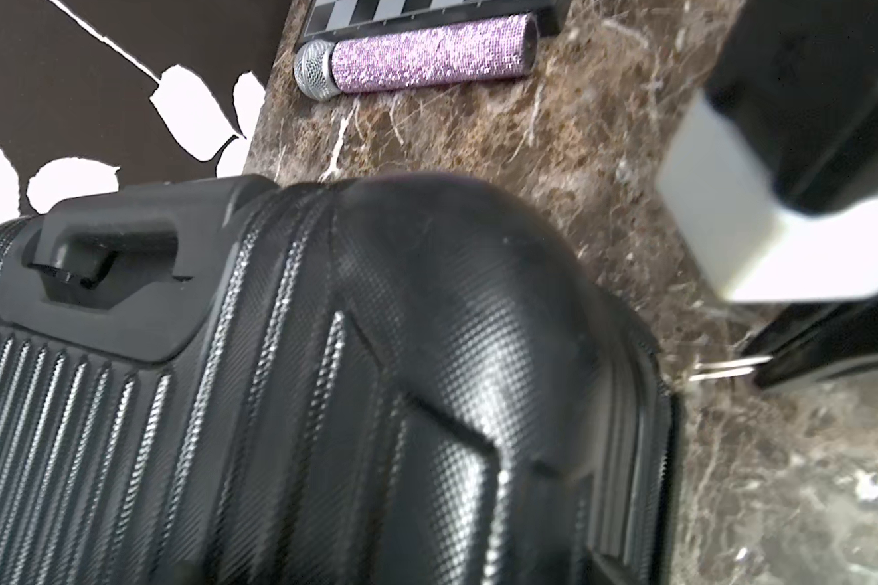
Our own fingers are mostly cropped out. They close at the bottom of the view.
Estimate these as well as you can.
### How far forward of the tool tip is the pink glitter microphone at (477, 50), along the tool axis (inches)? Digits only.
13.0

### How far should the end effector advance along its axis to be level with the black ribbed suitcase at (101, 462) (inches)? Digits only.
2.0

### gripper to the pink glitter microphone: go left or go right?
right

